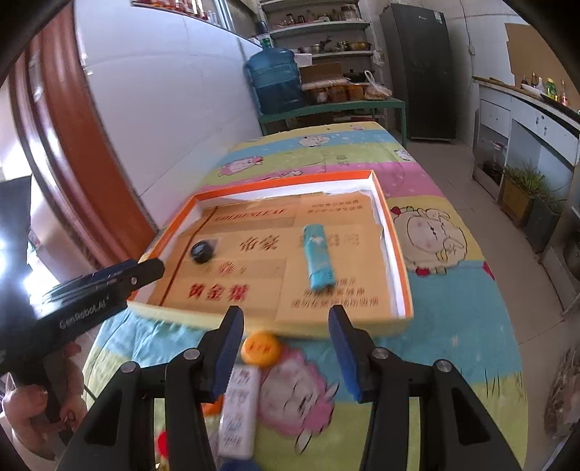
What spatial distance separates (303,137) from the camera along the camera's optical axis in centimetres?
59.1

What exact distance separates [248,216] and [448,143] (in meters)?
2.412

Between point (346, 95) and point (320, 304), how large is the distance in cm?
124.5

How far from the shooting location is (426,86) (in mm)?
1315

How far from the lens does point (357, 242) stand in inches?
9.33

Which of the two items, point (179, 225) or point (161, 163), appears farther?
point (161, 163)

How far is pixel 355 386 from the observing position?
2.65 inches

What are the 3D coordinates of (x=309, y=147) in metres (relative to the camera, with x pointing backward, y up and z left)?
(-0.508, 0.263, -0.052)

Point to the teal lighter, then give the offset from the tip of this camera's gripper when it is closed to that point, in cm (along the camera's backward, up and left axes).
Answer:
[318,256], offset (-9.0, 3.3, -2.9)

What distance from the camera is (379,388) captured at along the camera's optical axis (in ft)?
0.197

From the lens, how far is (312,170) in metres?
0.401

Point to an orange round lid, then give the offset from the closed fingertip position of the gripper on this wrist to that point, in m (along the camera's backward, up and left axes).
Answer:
[262, 349], offset (-0.036, -0.040, 0.022)

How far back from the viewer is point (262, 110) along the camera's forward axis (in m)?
1.075

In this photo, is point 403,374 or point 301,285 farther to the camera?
point 301,285

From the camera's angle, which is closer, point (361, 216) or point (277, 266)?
point (277, 266)

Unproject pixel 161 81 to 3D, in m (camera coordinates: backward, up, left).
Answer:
(-0.349, 0.414, 0.305)

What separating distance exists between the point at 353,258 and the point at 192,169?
0.476 meters

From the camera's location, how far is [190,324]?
0.666ft

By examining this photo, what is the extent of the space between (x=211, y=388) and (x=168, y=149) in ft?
1.680
